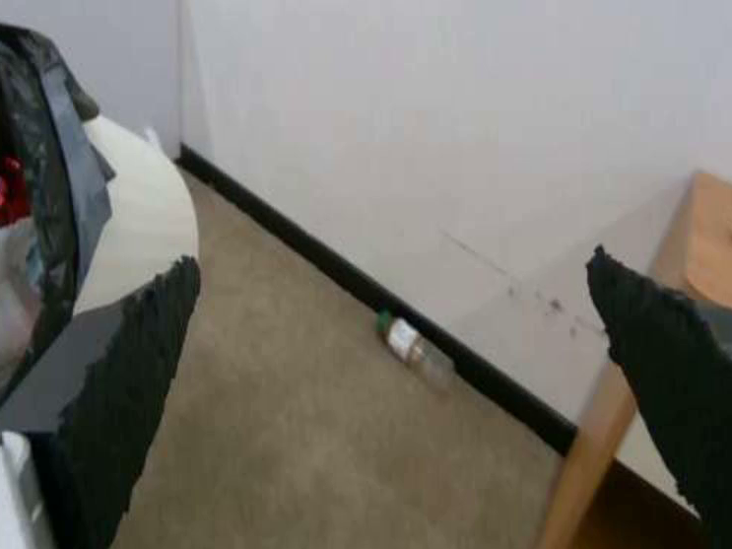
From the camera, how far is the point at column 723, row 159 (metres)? 0.601 metres.
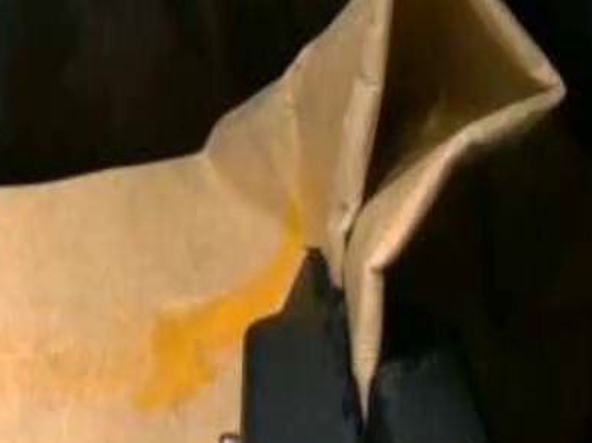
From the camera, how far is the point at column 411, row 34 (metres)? 0.126 metres.
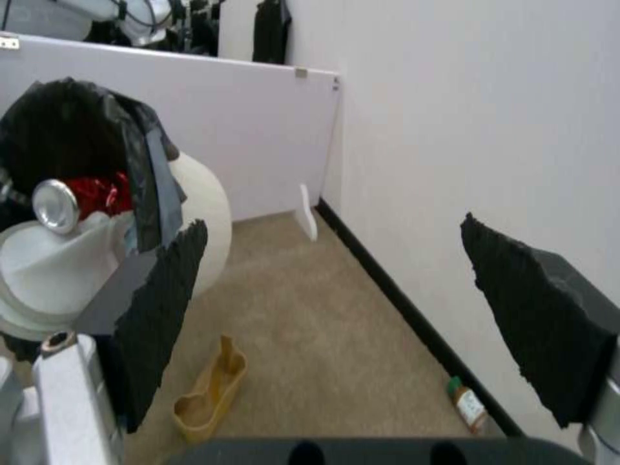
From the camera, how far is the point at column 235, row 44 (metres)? 1.778 metres.
